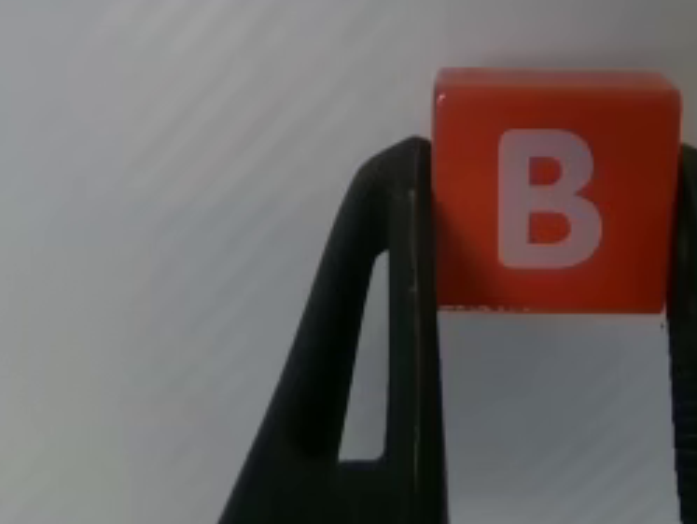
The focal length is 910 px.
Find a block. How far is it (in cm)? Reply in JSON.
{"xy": [552, 138], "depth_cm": 11.1}
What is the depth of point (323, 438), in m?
0.084
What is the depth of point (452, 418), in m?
0.159
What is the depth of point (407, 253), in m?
0.102
